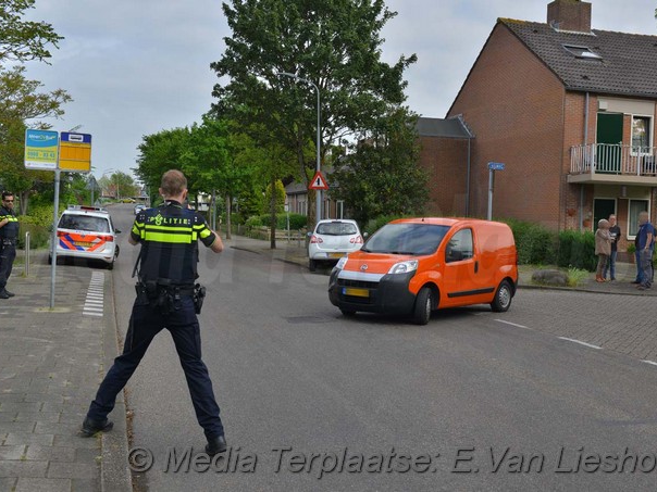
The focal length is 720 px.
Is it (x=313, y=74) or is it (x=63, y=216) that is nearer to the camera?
(x=63, y=216)

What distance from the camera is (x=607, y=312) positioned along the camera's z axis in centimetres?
1334

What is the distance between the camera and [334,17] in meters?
26.6

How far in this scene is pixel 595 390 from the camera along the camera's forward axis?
6.95 meters

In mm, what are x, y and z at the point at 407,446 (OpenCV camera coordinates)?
(557, 1421, 5099)

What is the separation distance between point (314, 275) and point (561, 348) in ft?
40.7

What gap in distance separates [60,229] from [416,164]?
15.3m

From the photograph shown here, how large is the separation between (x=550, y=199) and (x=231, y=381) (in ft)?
72.0

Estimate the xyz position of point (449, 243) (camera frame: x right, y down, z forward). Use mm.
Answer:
(1952, -35, 11610)

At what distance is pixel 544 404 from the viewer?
6.34 m

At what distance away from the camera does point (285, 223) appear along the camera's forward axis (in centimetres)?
5439

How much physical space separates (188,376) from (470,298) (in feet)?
25.9

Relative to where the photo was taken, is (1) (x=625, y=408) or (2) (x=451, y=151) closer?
(1) (x=625, y=408)

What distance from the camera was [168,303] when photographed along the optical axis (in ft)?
15.6

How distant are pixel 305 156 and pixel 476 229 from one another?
19.7m

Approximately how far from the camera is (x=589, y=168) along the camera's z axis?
2544 centimetres

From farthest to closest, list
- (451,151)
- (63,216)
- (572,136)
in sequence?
(451,151) > (572,136) > (63,216)

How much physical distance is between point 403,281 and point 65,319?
4.88 m

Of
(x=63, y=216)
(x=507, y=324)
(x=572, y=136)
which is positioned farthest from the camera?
(x=572, y=136)

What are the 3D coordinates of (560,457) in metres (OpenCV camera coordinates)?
(1.59, 1.45, 4.94)

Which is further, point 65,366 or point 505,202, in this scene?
point 505,202

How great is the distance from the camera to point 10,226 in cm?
1240

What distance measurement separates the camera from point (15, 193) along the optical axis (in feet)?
128
